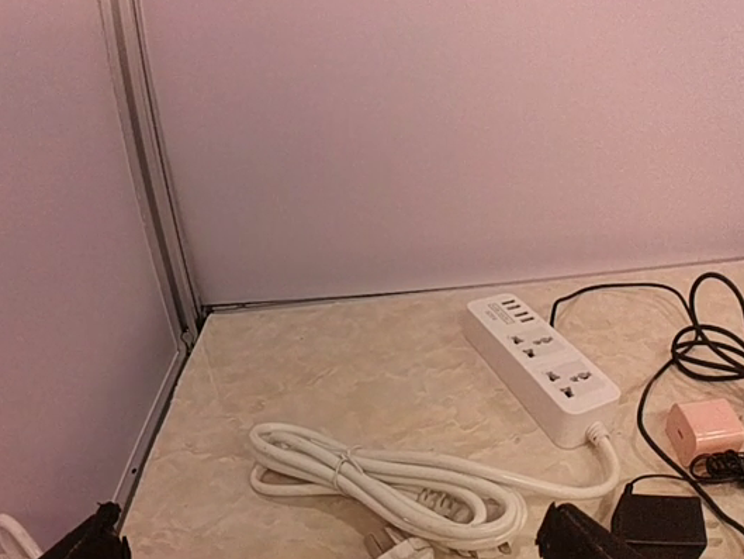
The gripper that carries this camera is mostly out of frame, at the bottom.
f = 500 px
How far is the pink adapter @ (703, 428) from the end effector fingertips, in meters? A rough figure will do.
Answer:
~0.28m
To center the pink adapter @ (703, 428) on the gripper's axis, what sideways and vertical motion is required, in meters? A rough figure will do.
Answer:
right 0.24m, down 0.09m
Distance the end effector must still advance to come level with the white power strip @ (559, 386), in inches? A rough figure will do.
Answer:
~7in
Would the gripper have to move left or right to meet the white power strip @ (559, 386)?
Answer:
right
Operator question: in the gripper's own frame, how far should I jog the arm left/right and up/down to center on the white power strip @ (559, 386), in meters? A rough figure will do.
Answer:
right 0.15m, down 0.10m
